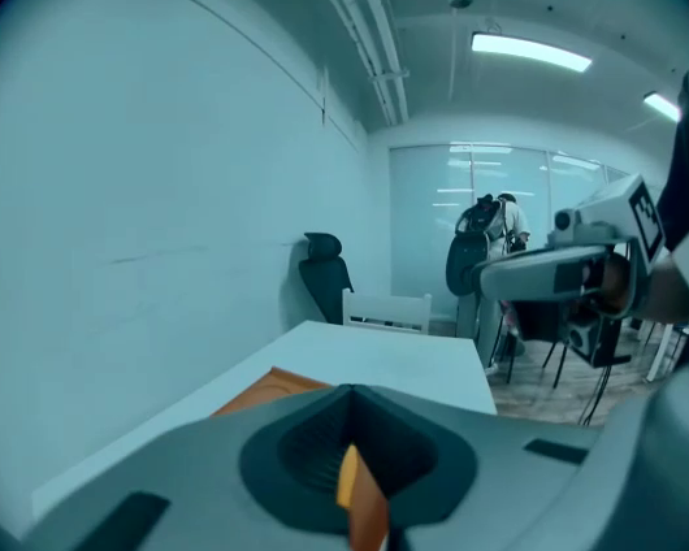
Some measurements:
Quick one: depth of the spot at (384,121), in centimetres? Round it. 225 centimetres
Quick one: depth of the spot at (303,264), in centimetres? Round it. 100 centimetres
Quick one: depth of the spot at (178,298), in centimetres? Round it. 52 centimetres
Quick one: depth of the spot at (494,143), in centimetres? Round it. 184 centimetres
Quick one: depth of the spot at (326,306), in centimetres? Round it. 102 centimetres
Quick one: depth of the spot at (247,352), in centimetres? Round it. 77 centimetres
